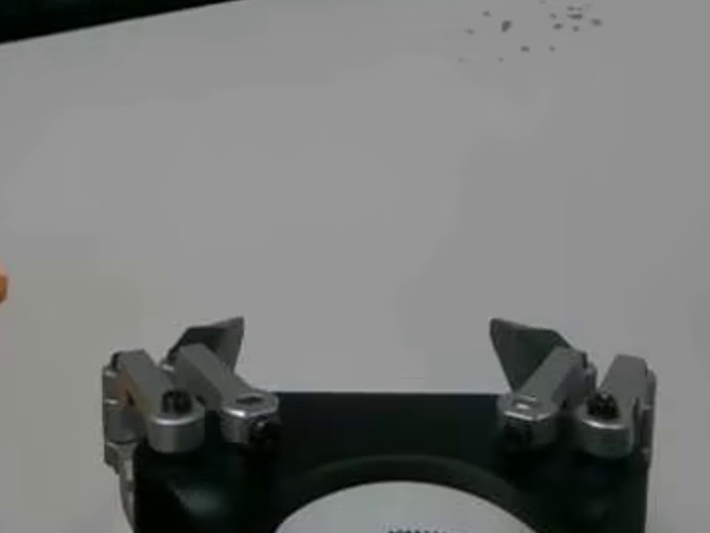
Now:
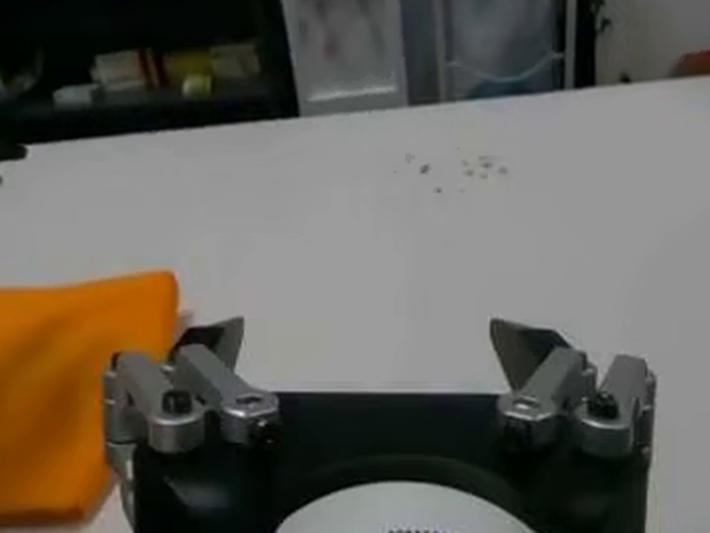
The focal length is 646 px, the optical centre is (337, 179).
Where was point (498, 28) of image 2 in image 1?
out of view
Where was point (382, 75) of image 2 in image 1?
out of view
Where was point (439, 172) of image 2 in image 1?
[524, 28]
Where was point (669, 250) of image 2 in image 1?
out of view
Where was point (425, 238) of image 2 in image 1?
[517, 104]
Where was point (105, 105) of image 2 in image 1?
out of view
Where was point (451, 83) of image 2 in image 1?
out of view
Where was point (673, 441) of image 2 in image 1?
out of view
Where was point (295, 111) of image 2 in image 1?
out of view
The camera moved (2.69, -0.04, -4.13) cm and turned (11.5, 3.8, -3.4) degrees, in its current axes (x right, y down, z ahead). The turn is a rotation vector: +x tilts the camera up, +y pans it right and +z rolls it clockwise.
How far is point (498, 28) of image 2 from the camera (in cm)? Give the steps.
Same point in image 1: out of view, so can't triangulate
Estimated depth ≈ 198.9 cm
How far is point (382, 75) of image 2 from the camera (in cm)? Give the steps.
Same point in image 1: out of view, so can't triangulate
Estimated depth ≈ 172.9 cm
